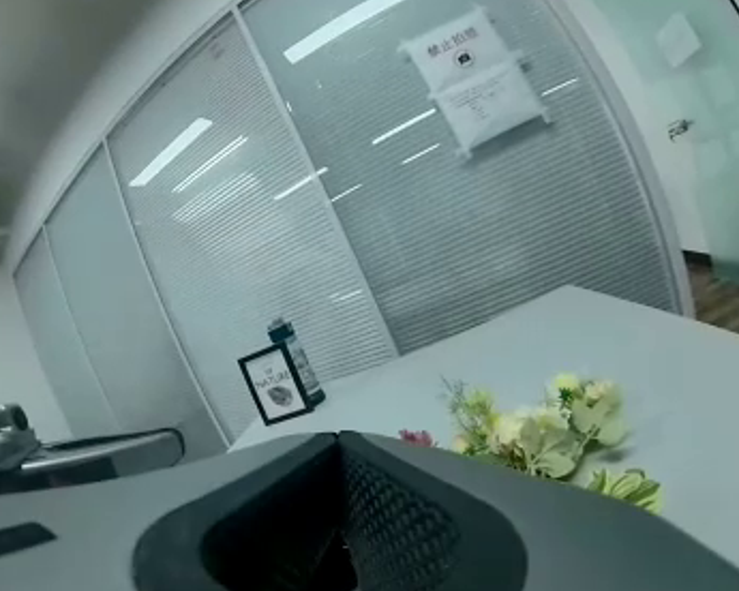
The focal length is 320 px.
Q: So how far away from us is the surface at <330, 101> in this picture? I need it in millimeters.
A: 1131
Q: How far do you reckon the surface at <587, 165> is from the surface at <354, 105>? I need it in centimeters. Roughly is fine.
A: 87
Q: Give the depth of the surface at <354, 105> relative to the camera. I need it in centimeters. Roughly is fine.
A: 111
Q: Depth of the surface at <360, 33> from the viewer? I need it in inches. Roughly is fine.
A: 41
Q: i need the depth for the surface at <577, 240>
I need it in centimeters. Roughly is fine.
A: 103
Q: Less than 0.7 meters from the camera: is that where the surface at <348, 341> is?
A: No.
